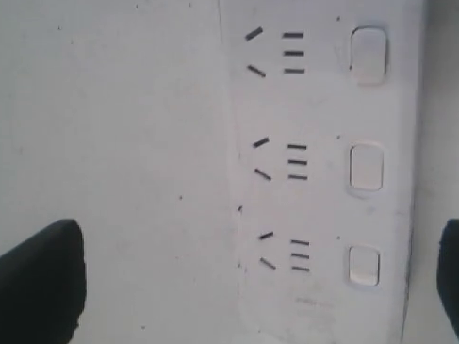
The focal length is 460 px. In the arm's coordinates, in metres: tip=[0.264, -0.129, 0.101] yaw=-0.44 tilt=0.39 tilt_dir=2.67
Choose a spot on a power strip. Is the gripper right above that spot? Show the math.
Power strip: at (321, 1)
Spot straight below the gripper: (318, 170)
Error right in the picture ≈ -0.001 m
Error up in the picture ≈ 0.059 m
Picture right, in the arm's axes = (cos(yaw), sin(yaw)) = (cos(-0.44), sin(-0.44)) = (0.905, -0.426)
Picture up, in the arm's axes = (-sin(yaw), cos(yaw)) = (0.426, 0.905)
Move = error right × picture right + error up × picture up = -0.001 × (0.905, -0.426) + 0.059 × (0.426, 0.905) = (0.024, 0.054) m
Goal = tip + move = (0.264, -0.129) + (0.024, 0.054) = (0.288, -0.075) m
Distance to move = √(0.024² + 0.054²) = 0.059 m
Lined up (within 0.02 m)? 0.059 ≥ 0.02, so no
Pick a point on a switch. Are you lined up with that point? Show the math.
Switch: at (364, 258)
Spot straight below the gripper: (318, 170)
Error right in the picture ≈ 0.019 m
Error up in the picture ≈ -0.033 m
Picture right, in the arm's axes = (cos(yaw), sin(yaw)) = (cos(-0.44), sin(-0.44)) = (0.905, -0.426)
Picture up, in the arm's axes = (-sin(yaw), cos(yaw)) = (0.426, 0.905)
Move = error right × picture right + error up × picture up = 0.019 × (0.905, -0.426) + (-0.033) × (0.426, 0.905) = (0.003, -0.038) m
Goal = tip + move = (0.264, -0.129) + (0.003, -0.038) = (0.267, -0.167) m
Distance to move = √(0.003² + (-0.038)²) = 0.038 m
Lined up (within 0.02 m)? 0.038 ≥ 0.02, so no
